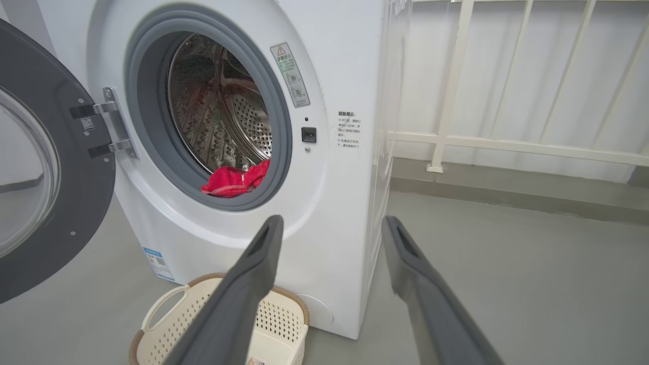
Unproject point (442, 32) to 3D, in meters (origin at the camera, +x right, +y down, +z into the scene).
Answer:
(0.488, -0.696, 0.995)

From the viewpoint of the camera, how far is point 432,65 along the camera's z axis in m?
1.062

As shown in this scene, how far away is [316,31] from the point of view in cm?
28.0

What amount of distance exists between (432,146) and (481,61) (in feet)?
1.316

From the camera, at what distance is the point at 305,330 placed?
0.441 metres

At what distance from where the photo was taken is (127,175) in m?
0.527

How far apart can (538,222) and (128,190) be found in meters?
1.358

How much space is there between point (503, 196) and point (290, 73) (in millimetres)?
1107

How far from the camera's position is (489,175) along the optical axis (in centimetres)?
117.5

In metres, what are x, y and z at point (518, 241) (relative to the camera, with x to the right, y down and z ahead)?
(0.699, 0.140, 0.867)

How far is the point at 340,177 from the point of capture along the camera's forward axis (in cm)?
36.0

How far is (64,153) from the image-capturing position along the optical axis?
1.330 feet

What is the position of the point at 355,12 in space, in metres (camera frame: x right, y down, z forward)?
(0.034, -0.201, 0.259)

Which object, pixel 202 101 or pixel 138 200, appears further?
pixel 202 101

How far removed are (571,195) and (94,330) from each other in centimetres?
170.6

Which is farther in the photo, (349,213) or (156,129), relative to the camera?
(156,129)

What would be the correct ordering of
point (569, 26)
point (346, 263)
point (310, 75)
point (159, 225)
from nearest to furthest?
1. point (310, 75)
2. point (346, 263)
3. point (159, 225)
4. point (569, 26)

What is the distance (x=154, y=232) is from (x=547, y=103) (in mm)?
1494

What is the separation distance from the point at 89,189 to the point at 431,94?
1234 mm

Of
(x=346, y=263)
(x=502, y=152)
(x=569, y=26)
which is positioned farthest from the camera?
(x=502, y=152)

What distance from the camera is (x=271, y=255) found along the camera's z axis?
8.9 cm

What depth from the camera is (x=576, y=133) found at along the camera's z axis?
100.3cm

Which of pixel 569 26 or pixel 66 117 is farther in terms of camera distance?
pixel 569 26
